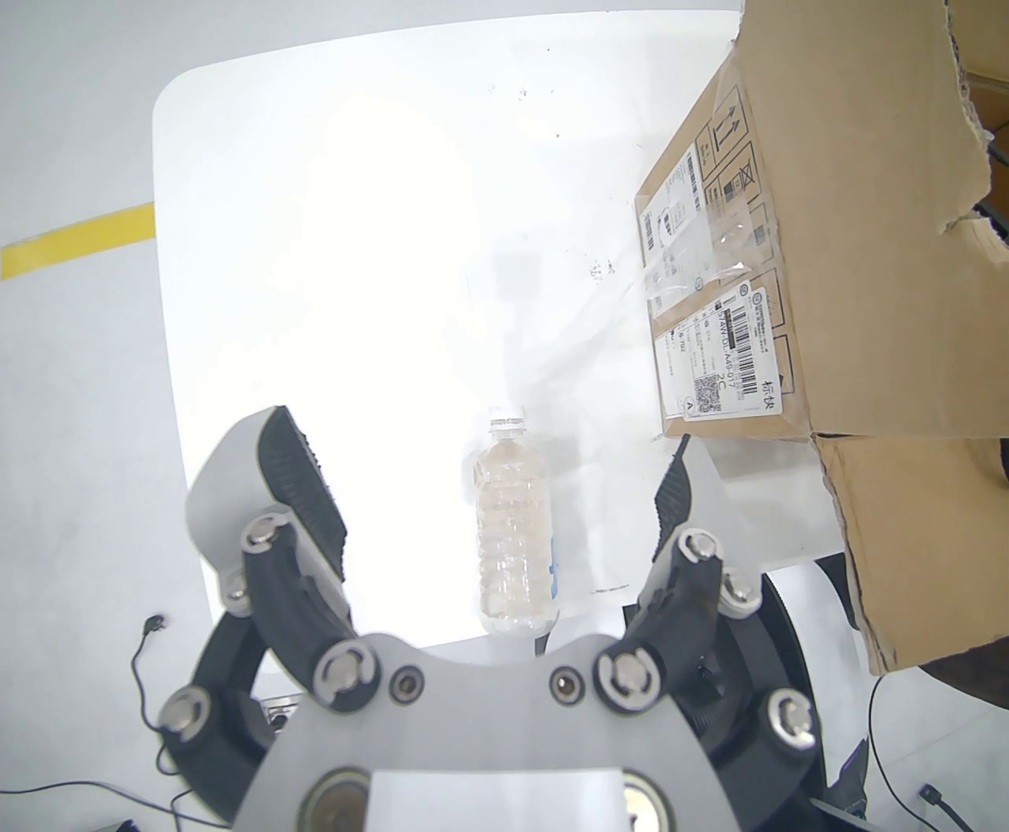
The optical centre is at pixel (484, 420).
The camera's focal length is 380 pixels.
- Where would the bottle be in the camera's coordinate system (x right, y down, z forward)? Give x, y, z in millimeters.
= (16, 39, 287)
